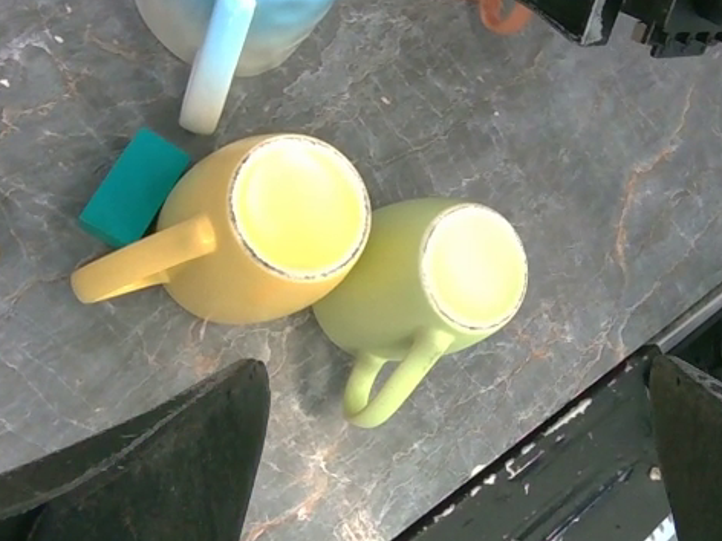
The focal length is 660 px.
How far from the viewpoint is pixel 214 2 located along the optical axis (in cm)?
28.8

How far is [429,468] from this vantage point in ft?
1.241

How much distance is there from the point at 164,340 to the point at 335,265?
115 mm

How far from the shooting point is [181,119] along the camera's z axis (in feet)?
1.038

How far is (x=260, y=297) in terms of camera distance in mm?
269

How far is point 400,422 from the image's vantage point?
1.228 feet

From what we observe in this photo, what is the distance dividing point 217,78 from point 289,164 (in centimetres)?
6.7

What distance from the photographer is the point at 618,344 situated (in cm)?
44.7

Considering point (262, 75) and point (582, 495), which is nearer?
point (262, 75)

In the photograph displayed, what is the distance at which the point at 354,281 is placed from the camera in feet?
1.015

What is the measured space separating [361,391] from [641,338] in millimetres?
235

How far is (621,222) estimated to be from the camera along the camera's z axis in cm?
46.2

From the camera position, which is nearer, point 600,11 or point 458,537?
point 600,11

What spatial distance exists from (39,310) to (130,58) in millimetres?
126

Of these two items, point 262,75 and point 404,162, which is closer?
point 262,75

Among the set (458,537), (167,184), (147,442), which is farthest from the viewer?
(458,537)

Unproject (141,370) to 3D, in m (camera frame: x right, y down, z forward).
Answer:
(-0.101, 0.047, 0.326)

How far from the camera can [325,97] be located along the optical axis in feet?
1.239

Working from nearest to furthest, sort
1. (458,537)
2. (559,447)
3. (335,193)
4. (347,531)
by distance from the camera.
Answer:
(335,193), (347,531), (458,537), (559,447)

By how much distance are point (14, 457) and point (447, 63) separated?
1.018 ft

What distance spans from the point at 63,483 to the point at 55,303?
9.76 inches

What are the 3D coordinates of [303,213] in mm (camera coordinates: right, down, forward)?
(-21, -22, 257)

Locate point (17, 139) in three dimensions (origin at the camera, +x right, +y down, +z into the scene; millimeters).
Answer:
(-148, -57, 317)
